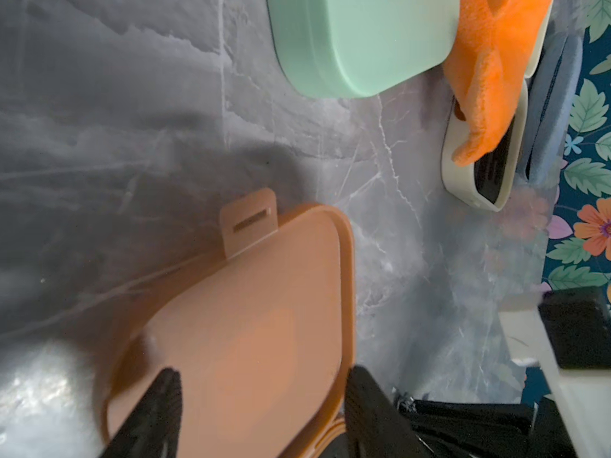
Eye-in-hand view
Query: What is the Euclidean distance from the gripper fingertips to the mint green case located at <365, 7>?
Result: I estimate 12.0 centimetres.
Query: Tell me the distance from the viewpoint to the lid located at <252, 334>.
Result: Maybe 13.7 centimetres.
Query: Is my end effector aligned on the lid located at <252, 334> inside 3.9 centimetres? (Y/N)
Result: Y.
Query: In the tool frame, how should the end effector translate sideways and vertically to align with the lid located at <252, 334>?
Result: To center the lid located at <252, 334> on the tool axis, the gripper moves 0.7 centimetres to the left and 2.3 centimetres down.
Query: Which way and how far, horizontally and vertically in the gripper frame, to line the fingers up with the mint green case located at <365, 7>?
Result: Move 3.5 centimetres to the right and 7.9 centimetres up.
